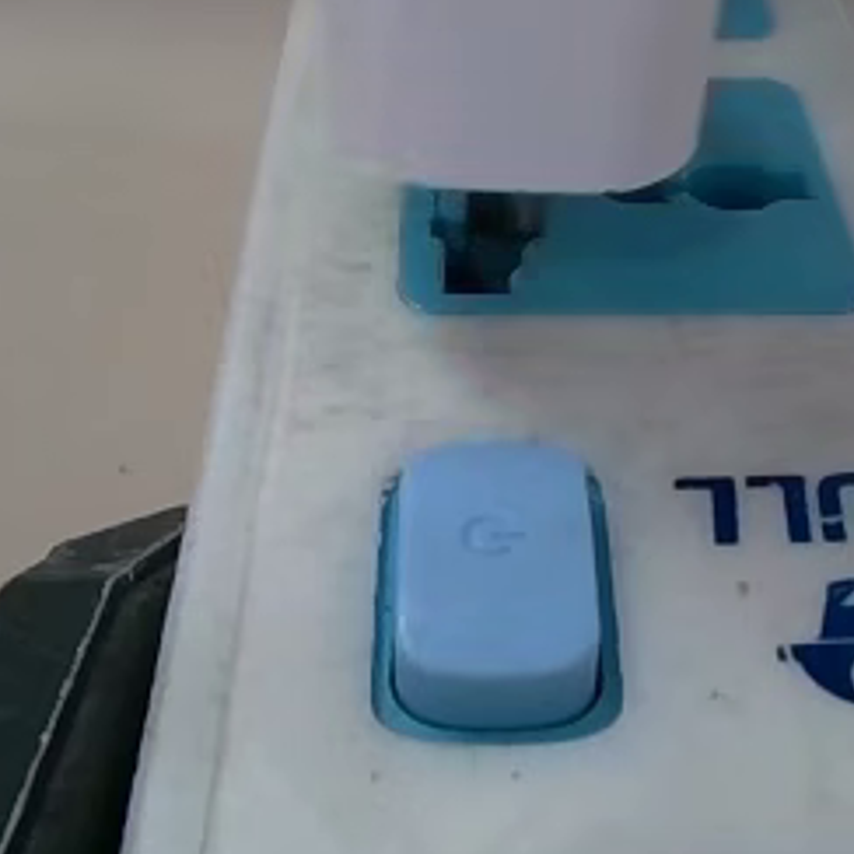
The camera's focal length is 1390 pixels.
Question: What's the minimum gripper opening that fits around the pale blue switch in cm? Number only.
Answer: 1.1

Question: i need the depth for the pale blue switch
Report lengths in cm. Number only.
Answer: 7.1

